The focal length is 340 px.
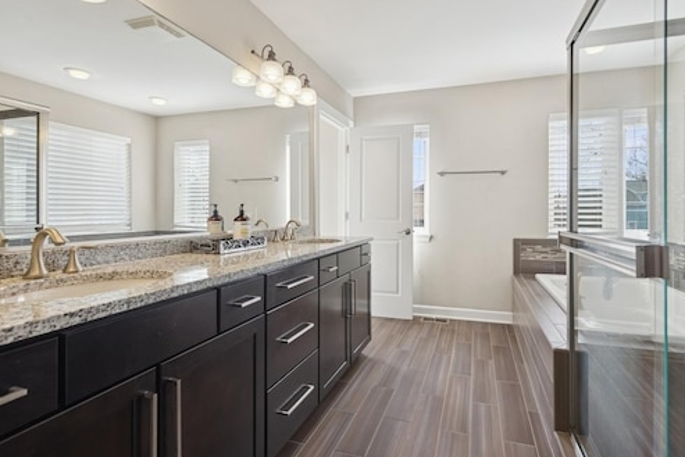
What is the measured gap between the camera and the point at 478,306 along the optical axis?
3.31m

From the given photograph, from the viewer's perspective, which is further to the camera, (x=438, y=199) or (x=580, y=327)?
(x=438, y=199)

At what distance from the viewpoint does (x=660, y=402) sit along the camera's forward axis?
3.04ft

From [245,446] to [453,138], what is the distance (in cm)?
307

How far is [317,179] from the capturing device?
9.74 ft

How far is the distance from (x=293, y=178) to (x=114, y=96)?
133 centimetres

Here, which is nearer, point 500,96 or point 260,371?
point 260,371

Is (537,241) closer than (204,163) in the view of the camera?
No

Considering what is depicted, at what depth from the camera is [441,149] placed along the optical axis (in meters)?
3.39

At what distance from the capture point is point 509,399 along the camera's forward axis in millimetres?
1895

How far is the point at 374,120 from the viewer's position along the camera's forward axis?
371cm

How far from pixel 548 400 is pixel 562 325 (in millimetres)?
420

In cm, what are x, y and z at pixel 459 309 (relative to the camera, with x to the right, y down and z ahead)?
(123, 83, 339)

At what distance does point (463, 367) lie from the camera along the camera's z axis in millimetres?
2322

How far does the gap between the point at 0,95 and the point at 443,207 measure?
10.2 ft

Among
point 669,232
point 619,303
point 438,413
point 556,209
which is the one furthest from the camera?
point 556,209

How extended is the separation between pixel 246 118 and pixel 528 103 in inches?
103

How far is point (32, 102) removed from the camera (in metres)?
1.23

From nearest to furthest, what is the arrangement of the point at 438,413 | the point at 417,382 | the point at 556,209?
the point at 438,413 < the point at 417,382 < the point at 556,209

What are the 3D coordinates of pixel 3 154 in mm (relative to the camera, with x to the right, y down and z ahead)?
(-1027, -230, 1157)

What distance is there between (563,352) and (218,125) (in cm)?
218

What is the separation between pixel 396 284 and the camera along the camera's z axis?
3.40 metres

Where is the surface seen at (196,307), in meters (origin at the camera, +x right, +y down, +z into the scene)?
(-0.42, 0.23, 1.06)
